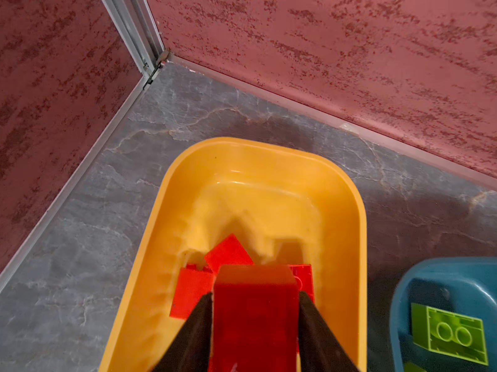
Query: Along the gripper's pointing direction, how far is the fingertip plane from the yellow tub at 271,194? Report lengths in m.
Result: Around 0.139 m to go.
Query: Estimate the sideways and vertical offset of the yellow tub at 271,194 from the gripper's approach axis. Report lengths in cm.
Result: Move 2.2 cm right and 2.4 cm down.
